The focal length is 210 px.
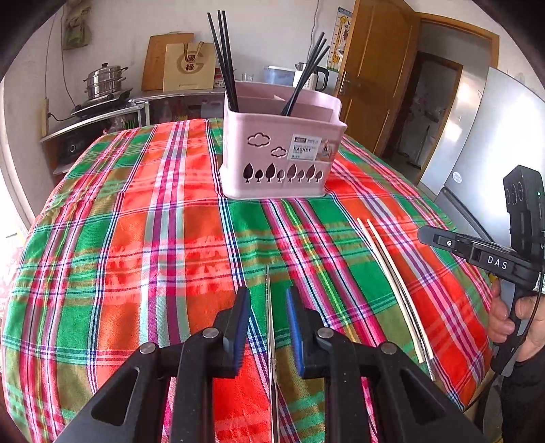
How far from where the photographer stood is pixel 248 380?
4.81 inches

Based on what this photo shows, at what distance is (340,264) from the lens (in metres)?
0.21

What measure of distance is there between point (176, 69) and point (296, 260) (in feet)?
4.27

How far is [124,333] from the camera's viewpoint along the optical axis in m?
0.12

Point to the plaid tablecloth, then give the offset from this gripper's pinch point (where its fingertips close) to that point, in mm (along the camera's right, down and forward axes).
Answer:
[136, 239], offset (-139, -34, 56)

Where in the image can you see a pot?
(104, 82)

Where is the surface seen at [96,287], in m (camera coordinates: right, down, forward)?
(-0.163, 0.046, 0.142)

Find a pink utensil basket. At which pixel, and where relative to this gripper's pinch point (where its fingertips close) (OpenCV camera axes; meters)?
[283, 150], offset (0.016, -0.138, 0.100)

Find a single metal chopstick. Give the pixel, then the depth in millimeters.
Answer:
(269,327), 154 millimeters

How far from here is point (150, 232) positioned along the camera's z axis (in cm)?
19.5

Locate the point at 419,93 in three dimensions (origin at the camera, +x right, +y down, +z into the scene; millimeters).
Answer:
(2445, -2362, 2120)

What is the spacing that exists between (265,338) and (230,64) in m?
0.27

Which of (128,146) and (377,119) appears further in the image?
(377,119)

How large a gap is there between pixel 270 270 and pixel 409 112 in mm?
3692

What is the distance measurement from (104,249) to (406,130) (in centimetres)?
388.6

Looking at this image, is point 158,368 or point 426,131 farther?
point 426,131

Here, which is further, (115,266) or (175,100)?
(175,100)

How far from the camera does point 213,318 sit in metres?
0.15

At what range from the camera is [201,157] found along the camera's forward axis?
0.32m

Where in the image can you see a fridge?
(487, 136)

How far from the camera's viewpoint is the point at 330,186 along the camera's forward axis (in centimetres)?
32.1

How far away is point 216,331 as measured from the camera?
0.260 ft
